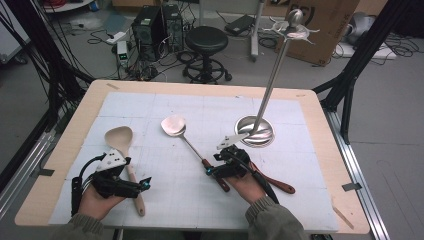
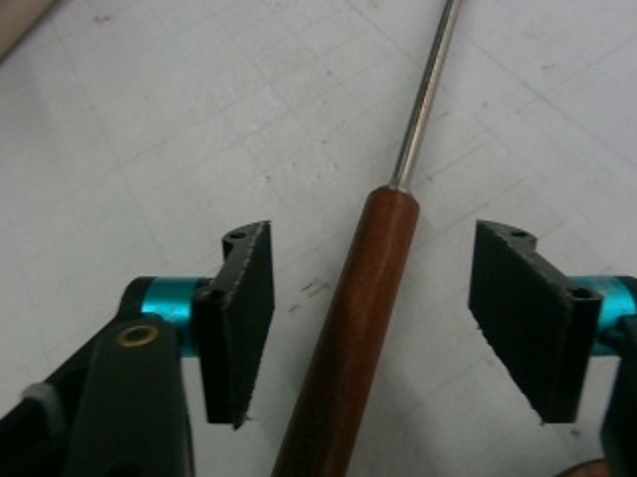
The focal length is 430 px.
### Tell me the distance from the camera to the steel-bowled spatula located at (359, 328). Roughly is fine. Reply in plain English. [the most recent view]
Maybe 113 millimeters.

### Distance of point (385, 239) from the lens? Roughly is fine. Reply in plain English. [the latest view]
122 millimeters.

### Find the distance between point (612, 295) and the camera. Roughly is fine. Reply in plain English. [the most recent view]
Depth: 75 millimeters.

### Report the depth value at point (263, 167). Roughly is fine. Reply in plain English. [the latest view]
Its depth is about 164 millimeters.

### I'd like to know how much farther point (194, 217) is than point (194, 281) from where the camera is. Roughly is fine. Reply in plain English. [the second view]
Point (194, 217) is farther by 78 millimeters.

